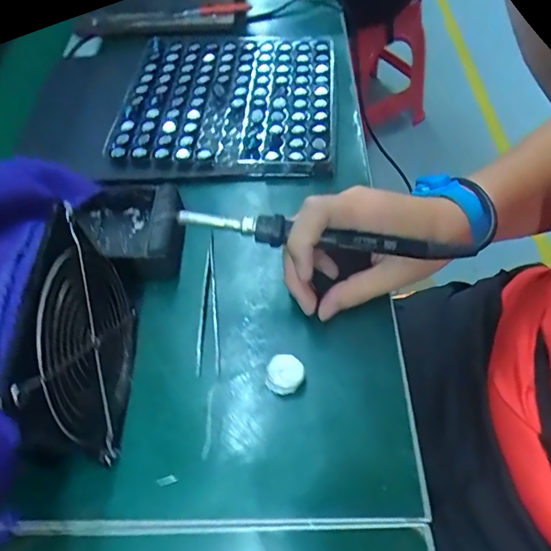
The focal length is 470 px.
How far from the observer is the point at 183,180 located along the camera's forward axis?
1.380ft

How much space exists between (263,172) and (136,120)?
0.141m

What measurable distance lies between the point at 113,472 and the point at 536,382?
328 mm

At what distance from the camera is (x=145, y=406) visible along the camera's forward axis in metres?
0.320

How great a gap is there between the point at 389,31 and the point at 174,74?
0.984 meters

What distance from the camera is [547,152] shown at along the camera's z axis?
1.330ft

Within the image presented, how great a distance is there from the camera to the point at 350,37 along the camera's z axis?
1.898ft

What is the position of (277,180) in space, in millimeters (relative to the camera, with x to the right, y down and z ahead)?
(2, -85, 425)

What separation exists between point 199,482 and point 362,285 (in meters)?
0.168

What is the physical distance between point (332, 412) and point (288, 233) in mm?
123

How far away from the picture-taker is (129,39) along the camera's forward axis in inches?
20.96

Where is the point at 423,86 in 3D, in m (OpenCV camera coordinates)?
(0.463, -0.592, 1.482)

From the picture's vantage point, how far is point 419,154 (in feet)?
5.180

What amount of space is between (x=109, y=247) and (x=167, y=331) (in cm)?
9.8

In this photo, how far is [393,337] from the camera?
0.336 meters

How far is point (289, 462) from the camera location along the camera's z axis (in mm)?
300

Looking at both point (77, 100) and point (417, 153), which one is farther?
point (417, 153)

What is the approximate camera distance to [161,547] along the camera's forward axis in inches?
10.81

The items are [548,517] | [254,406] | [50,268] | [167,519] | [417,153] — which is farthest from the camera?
[417,153]

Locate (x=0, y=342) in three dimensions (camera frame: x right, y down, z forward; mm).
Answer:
(-127, 31, 220)

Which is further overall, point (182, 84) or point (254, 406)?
point (182, 84)

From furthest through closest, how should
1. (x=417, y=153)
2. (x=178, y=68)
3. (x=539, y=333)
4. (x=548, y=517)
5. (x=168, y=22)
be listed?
1. (x=417, y=153)
2. (x=168, y=22)
3. (x=178, y=68)
4. (x=539, y=333)
5. (x=548, y=517)
